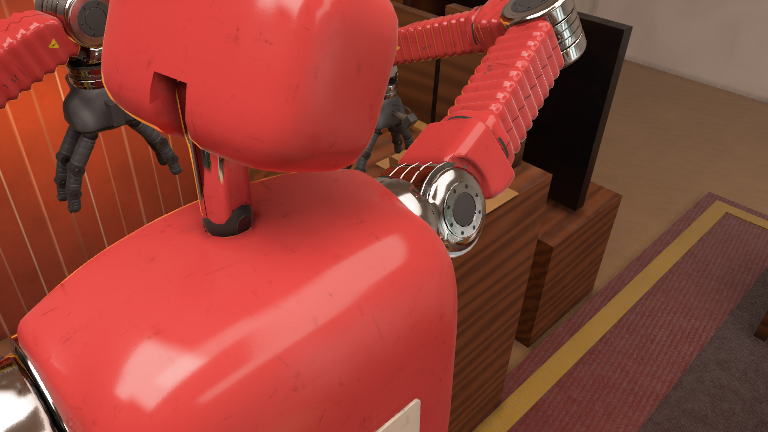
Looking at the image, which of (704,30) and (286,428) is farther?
(704,30)

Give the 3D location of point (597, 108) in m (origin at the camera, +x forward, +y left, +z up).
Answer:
(1.767, -0.631, 0.318)

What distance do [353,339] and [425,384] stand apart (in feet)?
0.39

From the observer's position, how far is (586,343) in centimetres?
207.9

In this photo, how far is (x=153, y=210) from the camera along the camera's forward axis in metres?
2.18

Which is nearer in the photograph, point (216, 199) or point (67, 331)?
point (67, 331)

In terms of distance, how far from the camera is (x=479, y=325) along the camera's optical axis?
1480 millimetres

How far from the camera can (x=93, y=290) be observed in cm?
39.9

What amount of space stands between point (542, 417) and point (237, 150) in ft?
5.62

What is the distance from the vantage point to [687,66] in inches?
165.26

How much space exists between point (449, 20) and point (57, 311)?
723mm

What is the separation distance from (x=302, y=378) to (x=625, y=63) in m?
4.61

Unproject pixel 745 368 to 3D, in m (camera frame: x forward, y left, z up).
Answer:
(2.013, -1.217, -0.513)

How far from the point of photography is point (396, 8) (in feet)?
4.84

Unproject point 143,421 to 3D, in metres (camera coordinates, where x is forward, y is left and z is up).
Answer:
(0.339, 0.136, -0.117)

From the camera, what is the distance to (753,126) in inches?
142.83

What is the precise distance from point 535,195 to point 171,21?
1.12 m

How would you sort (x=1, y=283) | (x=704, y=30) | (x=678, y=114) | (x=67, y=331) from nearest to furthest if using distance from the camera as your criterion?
(x=67, y=331) < (x=1, y=283) < (x=678, y=114) < (x=704, y=30)

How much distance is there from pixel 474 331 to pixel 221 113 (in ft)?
4.00

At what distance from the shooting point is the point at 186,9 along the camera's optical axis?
13.99 inches

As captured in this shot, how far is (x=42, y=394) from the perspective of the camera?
15.33 inches

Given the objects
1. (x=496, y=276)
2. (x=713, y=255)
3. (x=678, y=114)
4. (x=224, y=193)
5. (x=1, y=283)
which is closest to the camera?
(x=224, y=193)
